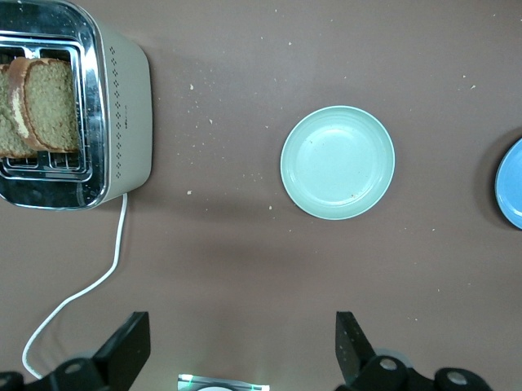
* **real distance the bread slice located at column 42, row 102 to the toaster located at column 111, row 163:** 3.8 inches
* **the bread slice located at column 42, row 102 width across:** 2.7 inches
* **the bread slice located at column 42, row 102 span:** 3.9 inches
